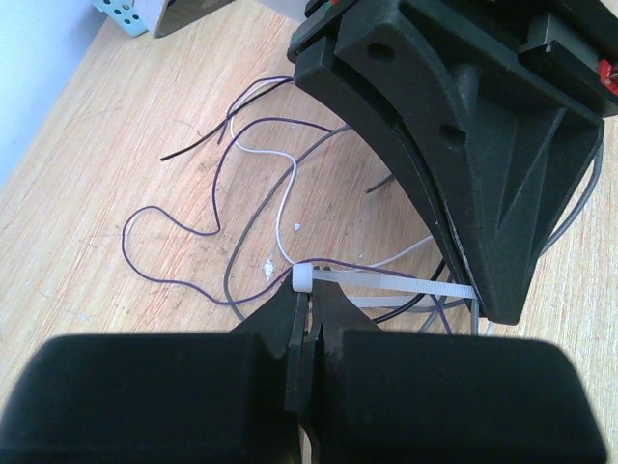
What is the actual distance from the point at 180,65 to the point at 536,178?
40.9 centimetres

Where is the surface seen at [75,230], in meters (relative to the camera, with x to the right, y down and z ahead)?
(-0.238, -0.002, 0.381)

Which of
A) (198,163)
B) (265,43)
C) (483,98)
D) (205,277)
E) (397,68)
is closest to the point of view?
(397,68)

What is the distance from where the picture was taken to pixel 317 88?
12.6cm

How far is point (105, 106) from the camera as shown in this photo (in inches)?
18.31

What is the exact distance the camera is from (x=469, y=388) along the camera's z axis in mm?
31

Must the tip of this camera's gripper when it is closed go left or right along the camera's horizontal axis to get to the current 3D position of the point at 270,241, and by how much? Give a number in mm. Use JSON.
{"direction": "left", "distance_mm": 21}

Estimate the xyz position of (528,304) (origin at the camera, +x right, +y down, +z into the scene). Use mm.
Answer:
(109, 36, 185)

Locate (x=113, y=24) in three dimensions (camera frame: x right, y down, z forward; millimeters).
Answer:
(-295, -313, 562)

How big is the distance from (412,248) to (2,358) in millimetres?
381

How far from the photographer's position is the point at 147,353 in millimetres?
33

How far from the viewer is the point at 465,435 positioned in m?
0.029

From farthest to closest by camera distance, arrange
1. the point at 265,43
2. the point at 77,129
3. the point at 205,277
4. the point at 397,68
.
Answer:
the point at 77,129 → the point at 265,43 → the point at 205,277 → the point at 397,68

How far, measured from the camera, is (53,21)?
571 millimetres

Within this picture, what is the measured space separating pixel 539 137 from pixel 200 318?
230mm

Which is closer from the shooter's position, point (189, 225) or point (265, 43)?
point (189, 225)

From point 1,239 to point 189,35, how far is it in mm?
327

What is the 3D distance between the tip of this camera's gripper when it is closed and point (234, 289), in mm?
128

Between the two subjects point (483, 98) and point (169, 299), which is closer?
point (483, 98)

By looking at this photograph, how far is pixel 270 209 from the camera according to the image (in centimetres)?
28.3

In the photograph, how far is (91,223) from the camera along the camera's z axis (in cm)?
37.4

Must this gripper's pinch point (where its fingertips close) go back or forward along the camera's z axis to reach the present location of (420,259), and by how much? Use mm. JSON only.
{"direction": "forward", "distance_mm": 69}

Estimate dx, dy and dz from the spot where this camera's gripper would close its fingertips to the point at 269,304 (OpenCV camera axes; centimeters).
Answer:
(-0.4, 0.1, -4.9)

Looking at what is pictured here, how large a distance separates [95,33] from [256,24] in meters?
0.391

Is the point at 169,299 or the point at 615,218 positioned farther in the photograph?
the point at 169,299

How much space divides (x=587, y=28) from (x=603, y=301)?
123mm

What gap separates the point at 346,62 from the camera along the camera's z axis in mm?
105
